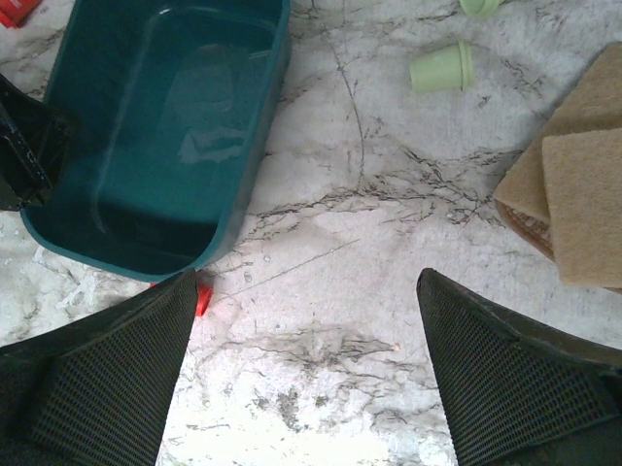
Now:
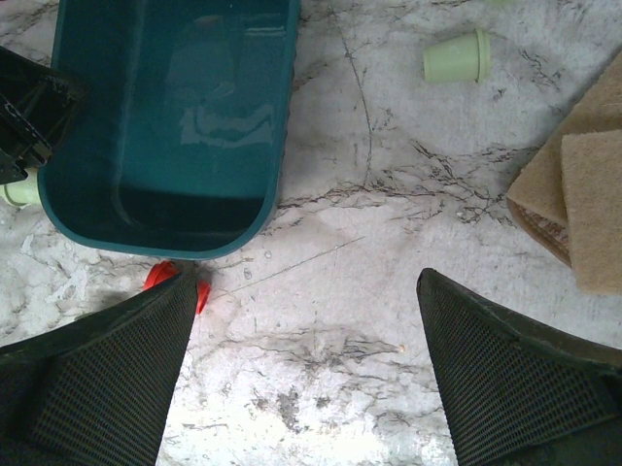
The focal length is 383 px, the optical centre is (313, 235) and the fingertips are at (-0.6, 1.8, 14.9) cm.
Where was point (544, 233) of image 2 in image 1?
[531, 231]
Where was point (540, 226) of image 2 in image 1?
[527, 225]
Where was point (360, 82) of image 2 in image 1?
[351, 93]
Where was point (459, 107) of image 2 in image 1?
[446, 114]
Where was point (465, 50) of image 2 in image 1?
[448, 61]
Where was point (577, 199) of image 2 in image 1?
[558, 196]
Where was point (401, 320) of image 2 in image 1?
[396, 319]
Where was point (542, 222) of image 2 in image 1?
[529, 221]
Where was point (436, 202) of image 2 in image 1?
[427, 204]
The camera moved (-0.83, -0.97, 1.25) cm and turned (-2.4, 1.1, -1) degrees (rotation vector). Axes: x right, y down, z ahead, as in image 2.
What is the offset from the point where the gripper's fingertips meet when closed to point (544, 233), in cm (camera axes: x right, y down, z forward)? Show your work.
Match in image 1: (531, 231)
Lens distortion: small
Without the rotation = (531, 231) rotated by (2.4, -1.1, 1) degrees = (522, 219)
Parallax in x = 522 - 544 = -22 px
Pixels from centre = 522 - 313 = 209 px
Depth = (focal length · move right - pixels from centre · move ahead) / parallax = (383 · (-0.83) - 209 · 1.25) / (-22) = (-317.89 - 261.25) / (-22) = -579.14 / (-22) = 26.3 cm
Right of the camera ≈ 16.1 cm
Down from the camera ≈ -0.1 cm
From the fingertips = (right, down, depth) - fingertips = (16.1, -0.1, 26.3) - (-0.6, 1.8, 14.9) = (16.7, -1.9, 11.4) cm
Between the fingers? no
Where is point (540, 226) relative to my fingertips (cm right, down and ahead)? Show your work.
Match in image 1: (527, 225)
Lens distortion: small
Without the rotation = (527, 225) rotated by (2.4, -1.1, 1) degrees = (518, 213)
Parallax in x = 518 - 540 = -22 px
Pixels from centre = 518 - 313 = 205 px
Depth = (focal length · move right - pixels from centre · move ahead) / parallax = (383 · (-0.83) - 205 · 1.25) / (-22) = (-317.89 - 256.25) / (-22) = -574.14 / (-22) = 26.1 cm
Right of the camera ≈ 15.7 cm
Down from the camera ≈ -0.6 cm
From the fingertips = (right, down, depth) - fingertips = (15.7, -0.6, 26.1) - (-0.6, 1.8, 14.9) = (16.3, -2.4, 11.2) cm
Between the fingers? no
